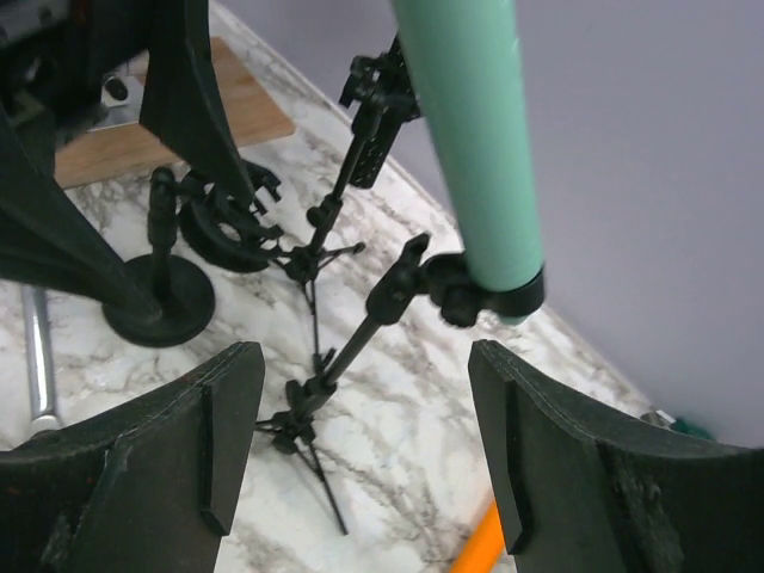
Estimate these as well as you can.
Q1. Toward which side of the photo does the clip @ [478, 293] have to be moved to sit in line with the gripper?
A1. left

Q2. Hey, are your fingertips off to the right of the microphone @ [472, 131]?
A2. no

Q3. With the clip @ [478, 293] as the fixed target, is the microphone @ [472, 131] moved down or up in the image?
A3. down

